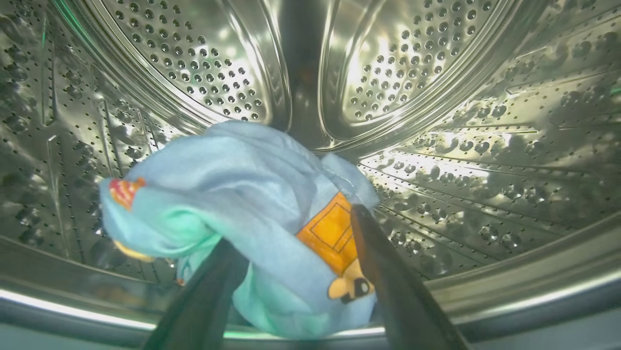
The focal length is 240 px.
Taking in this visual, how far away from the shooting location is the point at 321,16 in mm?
234

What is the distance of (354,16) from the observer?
0.237 meters
